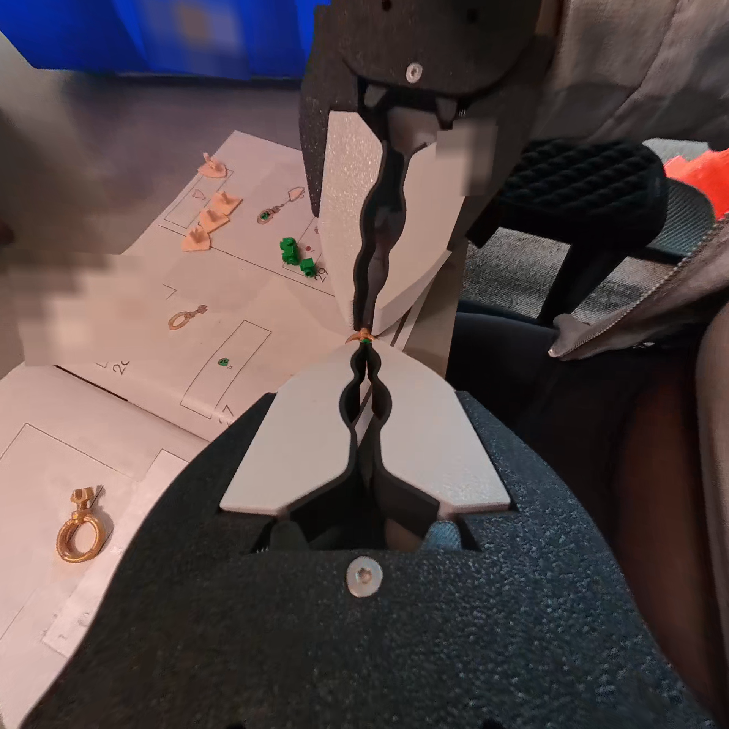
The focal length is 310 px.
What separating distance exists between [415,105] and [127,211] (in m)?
0.188

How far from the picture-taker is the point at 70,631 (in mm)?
122

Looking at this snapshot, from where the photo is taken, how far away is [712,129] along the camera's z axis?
19.9 cm

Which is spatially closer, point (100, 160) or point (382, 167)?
point (382, 167)

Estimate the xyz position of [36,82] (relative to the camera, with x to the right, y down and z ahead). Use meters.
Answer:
(-0.258, -0.221, 0.240)

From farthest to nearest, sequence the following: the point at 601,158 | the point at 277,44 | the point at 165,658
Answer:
the point at 601,158 > the point at 277,44 > the point at 165,658

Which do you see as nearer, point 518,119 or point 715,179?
point 518,119

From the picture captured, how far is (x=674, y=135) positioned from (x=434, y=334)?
0.221 metres

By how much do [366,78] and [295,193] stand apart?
9.7 cm

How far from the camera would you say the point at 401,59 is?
0.366 feet

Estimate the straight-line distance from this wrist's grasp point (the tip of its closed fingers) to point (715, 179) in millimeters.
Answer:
1401

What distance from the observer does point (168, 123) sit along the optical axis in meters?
0.226

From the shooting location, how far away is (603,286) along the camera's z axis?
0.979m

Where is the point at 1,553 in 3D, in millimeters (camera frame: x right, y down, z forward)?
(-155, 81, 131)

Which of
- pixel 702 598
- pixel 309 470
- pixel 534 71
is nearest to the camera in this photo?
pixel 309 470

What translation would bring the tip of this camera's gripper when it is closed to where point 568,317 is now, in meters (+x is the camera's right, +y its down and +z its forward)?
(0.206, -0.039, 0.166)

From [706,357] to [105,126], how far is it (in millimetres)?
398

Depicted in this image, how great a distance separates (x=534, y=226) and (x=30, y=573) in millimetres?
377

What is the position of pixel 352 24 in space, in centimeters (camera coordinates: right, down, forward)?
(-0.4, -12.5, 11.2)

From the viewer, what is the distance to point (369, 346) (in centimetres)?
12.4

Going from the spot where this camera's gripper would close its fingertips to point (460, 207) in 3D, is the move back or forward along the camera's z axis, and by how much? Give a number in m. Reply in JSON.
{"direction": "back", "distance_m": 0.019}

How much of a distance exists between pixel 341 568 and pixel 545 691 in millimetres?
30

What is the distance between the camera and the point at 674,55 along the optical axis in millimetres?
157

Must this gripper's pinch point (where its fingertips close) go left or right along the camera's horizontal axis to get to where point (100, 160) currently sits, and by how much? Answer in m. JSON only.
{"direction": "left", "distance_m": 0.183}

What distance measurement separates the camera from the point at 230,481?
69 millimetres

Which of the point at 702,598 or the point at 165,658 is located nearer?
the point at 165,658

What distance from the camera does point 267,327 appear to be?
6.64 inches
